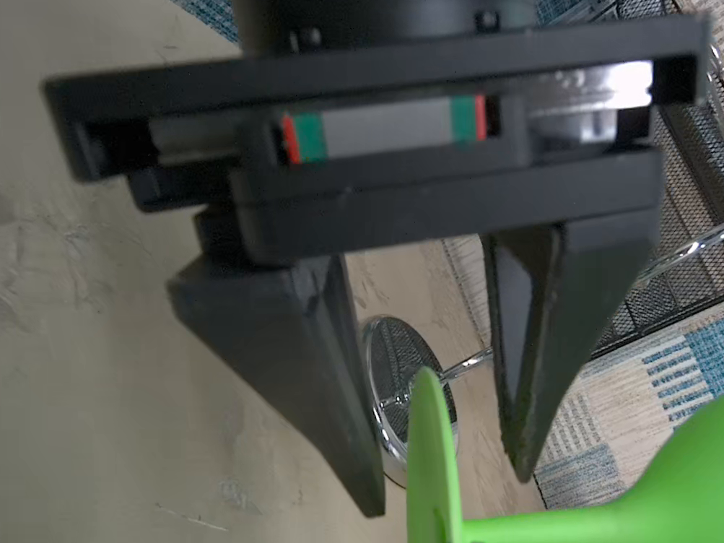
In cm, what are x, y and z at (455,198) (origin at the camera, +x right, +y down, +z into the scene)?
(1.6, -1.1, 8.1)

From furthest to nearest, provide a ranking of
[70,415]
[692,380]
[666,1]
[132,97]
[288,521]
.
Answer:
[692,380], [666,1], [288,521], [70,415], [132,97]

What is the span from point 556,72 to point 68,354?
242mm

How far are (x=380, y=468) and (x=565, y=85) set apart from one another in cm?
9.5

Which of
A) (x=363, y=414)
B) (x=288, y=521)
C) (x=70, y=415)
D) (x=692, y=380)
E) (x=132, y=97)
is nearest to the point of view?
(x=132, y=97)

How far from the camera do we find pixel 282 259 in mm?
84

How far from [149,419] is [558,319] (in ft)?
0.730

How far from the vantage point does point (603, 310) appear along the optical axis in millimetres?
96

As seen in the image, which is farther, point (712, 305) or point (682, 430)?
point (712, 305)

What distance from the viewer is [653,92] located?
0.083 meters

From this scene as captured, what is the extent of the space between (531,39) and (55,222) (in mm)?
263

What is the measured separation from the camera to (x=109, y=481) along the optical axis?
0.232 m

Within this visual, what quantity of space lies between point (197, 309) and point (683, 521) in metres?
0.120

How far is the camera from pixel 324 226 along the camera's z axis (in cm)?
8.2

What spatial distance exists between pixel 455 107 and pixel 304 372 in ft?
0.179

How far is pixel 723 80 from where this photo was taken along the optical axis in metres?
0.562

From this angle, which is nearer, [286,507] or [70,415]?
[70,415]

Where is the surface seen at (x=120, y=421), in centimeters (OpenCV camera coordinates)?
(-10.8, 6.6, 24.8)

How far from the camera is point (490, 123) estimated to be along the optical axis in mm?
79

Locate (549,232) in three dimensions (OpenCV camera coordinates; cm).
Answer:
(3.6, -0.7, 8.9)

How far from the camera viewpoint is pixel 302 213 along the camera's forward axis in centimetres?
8.1

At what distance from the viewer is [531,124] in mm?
80

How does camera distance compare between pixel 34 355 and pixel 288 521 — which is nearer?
pixel 34 355
